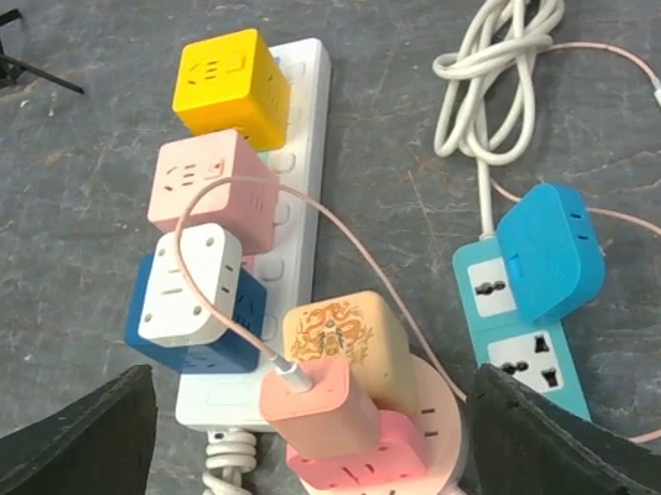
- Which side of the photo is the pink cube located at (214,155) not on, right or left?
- right
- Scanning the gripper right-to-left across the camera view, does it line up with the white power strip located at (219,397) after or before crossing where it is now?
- after
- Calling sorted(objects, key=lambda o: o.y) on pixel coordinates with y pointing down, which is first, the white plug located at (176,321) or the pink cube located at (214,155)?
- the pink cube
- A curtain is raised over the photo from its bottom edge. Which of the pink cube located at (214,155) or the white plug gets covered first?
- the white plug
